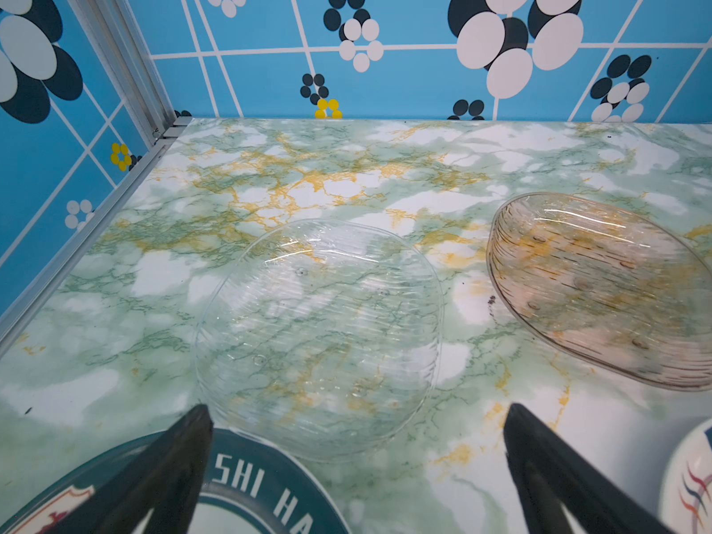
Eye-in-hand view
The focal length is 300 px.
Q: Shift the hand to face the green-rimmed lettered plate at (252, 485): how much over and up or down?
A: Pointing the fingers straight at the green-rimmed lettered plate at (252, 485) calls for a shift of 0.049 meters to the left and 0.075 meters down.
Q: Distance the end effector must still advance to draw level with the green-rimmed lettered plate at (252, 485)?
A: For the fingertips to be even with the green-rimmed lettered plate at (252, 485), the arm must advance 0.020 meters.
